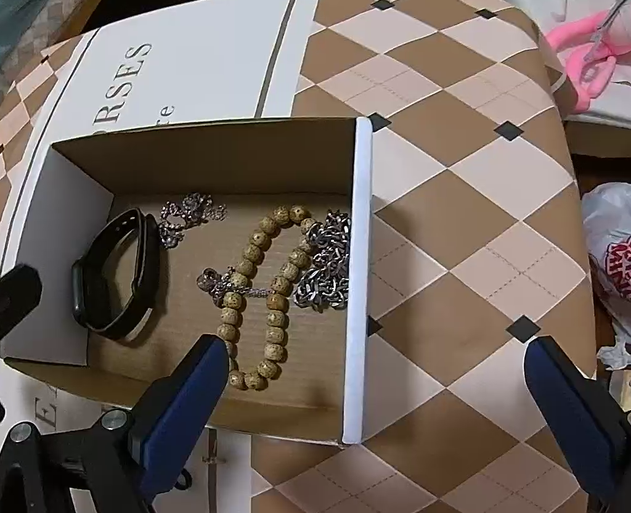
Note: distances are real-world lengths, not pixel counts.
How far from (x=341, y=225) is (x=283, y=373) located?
81mm

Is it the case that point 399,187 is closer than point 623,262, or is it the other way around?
point 399,187

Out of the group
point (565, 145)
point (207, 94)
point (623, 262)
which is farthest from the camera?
point (623, 262)

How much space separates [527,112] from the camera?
203 mm

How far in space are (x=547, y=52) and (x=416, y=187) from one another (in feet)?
0.73

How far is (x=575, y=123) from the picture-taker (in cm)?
48.3

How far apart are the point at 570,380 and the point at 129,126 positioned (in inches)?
11.82

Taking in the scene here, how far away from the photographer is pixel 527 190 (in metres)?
0.19

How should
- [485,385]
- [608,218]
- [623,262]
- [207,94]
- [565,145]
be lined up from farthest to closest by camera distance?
1. [608,218]
2. [623,262]
3. [207,94]
4. [565,145]
5. [485,385]

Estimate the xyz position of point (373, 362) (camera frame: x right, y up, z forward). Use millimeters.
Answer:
(27, -53, 182)

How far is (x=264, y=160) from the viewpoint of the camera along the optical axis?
0.577ft

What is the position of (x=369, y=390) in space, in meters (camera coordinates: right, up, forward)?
(0.025, -0.066, 0.179)

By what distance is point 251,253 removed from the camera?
7.82 inches

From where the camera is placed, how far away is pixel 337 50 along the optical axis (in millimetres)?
240

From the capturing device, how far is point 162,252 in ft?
0.70

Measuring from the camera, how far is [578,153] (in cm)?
55.2

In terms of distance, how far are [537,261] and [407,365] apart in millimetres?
90

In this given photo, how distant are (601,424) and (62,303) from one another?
0.808ft

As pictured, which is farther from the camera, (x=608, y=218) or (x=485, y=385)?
(x=608, y=218)

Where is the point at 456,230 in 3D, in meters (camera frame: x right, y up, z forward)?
(0.075, 0.014, 0.192)

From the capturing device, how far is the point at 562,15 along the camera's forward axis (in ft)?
1.70

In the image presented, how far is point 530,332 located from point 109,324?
224 mm

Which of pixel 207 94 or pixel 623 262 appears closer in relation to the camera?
pixel 207 94
